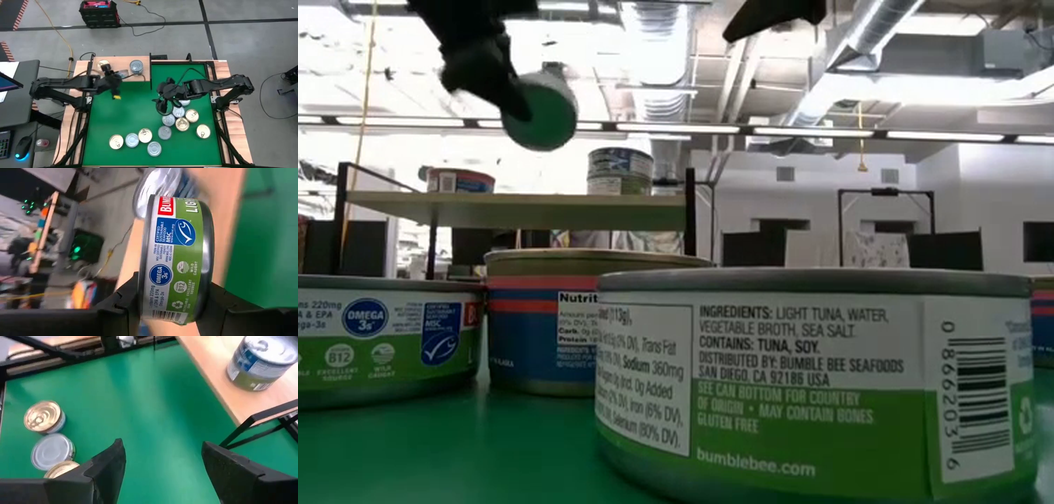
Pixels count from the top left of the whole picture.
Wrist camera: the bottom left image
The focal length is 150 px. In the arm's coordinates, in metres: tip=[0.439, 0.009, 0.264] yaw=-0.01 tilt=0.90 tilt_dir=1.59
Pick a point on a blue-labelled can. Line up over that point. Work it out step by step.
Blue-labelled can: pixel (258, 360)
Where the gripper would land: (160, 489)
Gap right in the picture ≈ 0.146 m
Gap up in the picture ≈ 0.148 m
Picture right, in the arm's axes = (cos(yaw), sin(yaw)) = (cos(-0.01), sin(-0.01)) = (1.000, -0.010)
Picture up, in the arm's axes = (-sin(yaw), cos(yaw)) = (0.010, 1.000)
Move = gap right × picture right + gap up × picture up = 0.146 × (1.000, -0.010) + 0.148 × (0.010, 1.000) = (0.147, 0.147) m
Goal = tip + move = (0.439, 0.009) + (0.147, 0.147) = (0.586, 0.156) m
Length of the move = √(0.147² + 0.147²) = 0.208 m
Lined up already (within 0.02 m)? 0.208 ≥ 0.02, so no
